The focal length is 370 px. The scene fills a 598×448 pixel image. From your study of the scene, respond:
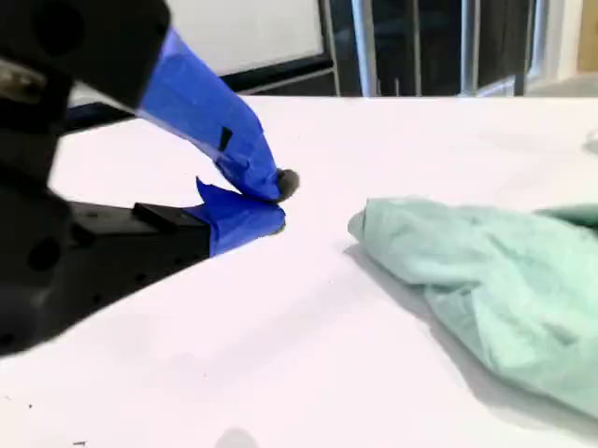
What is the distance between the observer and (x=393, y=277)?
0.592 feet
